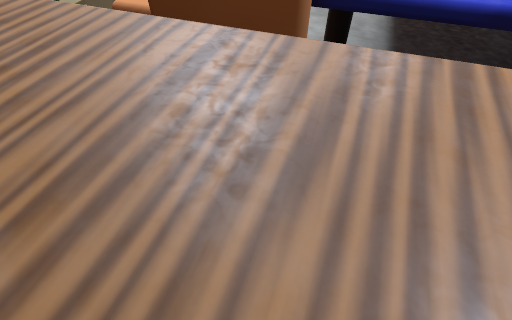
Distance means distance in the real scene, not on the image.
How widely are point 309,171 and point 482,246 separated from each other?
15.6cm

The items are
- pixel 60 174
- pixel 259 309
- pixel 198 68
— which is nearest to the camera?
pixel 259 309

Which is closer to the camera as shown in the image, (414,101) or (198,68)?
(414,101)

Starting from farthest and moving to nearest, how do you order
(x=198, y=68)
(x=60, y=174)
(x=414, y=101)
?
1. (x=198, y=68)
2. (x=414, y=101)
3. (x=60, y=174)

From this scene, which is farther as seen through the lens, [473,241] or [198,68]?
[198,68]

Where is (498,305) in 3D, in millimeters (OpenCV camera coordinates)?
(176, 105, 211)

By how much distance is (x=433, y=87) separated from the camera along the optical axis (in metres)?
0.397

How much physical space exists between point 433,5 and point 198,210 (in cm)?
67.6

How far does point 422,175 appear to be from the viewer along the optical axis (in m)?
0.293

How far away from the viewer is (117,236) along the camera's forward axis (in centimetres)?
24.9

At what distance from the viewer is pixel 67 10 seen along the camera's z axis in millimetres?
578

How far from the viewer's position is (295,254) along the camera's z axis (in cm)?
23.8

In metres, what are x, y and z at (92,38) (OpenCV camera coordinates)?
(-0.278, -0.207, 0.496)

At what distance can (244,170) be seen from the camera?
0.978 ft

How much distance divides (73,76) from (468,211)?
0.506 m

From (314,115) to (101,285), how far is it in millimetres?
277

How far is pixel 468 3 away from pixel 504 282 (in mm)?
623

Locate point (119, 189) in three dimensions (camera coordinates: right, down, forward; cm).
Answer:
(-13.2, 2.9, 28.2)

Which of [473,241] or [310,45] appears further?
[310,45]

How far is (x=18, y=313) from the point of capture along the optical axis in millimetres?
208

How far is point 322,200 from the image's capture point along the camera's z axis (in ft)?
0.896

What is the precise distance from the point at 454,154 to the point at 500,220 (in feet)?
0.264

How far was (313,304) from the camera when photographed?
0.212 meters
